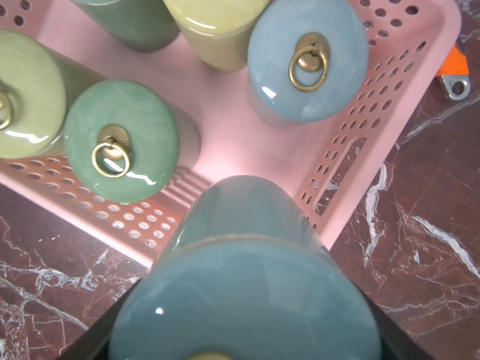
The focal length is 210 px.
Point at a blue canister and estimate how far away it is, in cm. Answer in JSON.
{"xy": [307, 54], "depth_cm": 13.0}
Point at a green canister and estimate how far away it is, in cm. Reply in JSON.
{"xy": [132, 139], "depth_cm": 13.9}
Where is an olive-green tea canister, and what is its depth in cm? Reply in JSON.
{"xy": [123, 4], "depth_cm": 14.8}
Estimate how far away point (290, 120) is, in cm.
14.8
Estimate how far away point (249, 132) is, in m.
0.230
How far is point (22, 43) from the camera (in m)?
0.138
